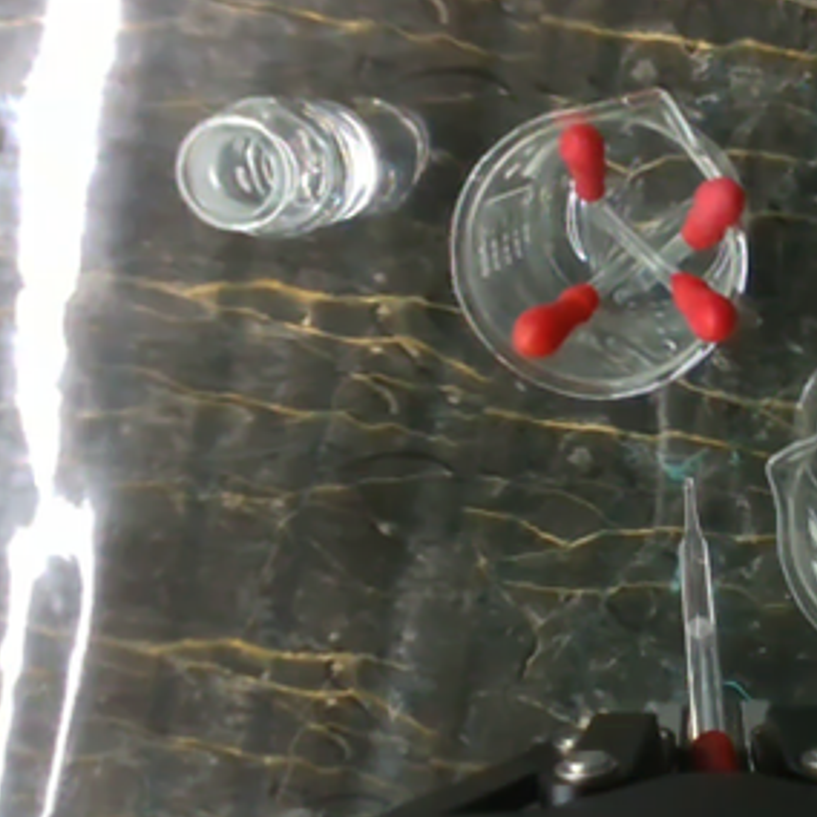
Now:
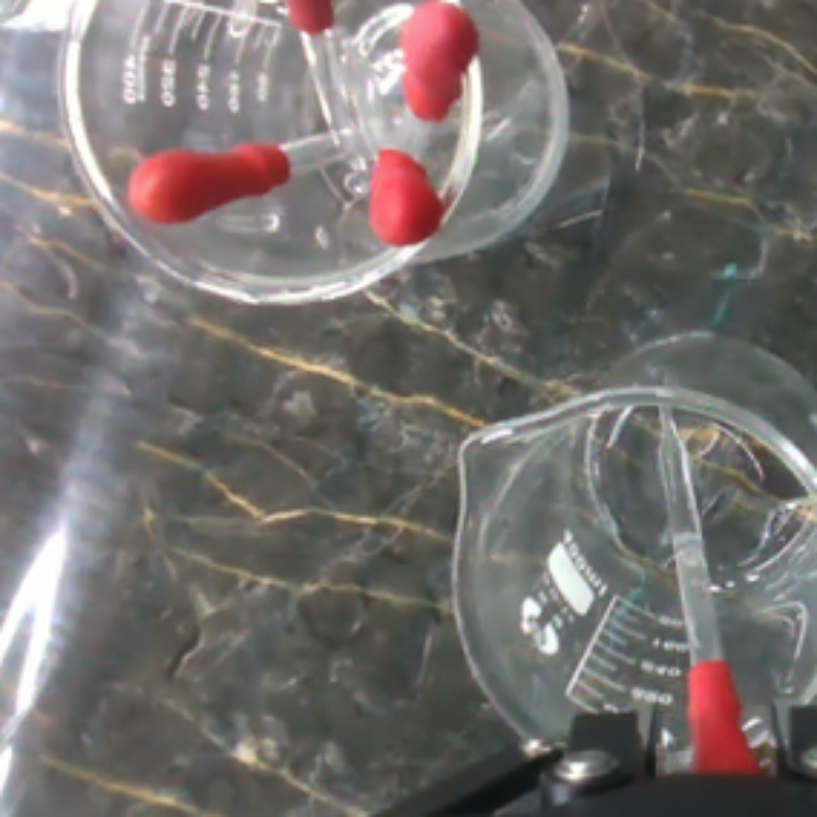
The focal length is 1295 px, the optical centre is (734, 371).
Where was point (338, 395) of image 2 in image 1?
[606, 443]
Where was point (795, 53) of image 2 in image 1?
out of view
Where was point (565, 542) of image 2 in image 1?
[812, 517]
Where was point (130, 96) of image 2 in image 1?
[485, 272]
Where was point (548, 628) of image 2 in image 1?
out of view
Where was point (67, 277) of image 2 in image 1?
[387, 398]
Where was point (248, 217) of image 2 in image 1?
[584, 339]
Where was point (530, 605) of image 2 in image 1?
[816, 566]
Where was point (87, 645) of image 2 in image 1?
[452, 669]
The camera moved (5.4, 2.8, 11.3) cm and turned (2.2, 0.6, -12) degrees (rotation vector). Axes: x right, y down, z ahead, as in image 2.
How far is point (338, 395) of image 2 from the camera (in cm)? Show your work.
Match in image 1: (606, 443)
Lens distortion: small
Without the rotation = (606, 443) rotated by (-2.2, -0.6, 12) degrees = (575, 463)
Disparity in x = 575 - 338 = 237 px
Pixels from centre = 575 - 734 = -159 px
Depth = (focal length × move right - pixels from centre × move ahead) / disparity = (1295 × 5.4 - (-159) × 11.3) / 237 = (6993 - (-1796.7)) / 237 = 8789.7 / 237 = 37.1 cm
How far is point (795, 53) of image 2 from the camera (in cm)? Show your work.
Match in image 1: out of view, so can't triangulate
Depth by eye ≈ 34.9 cm
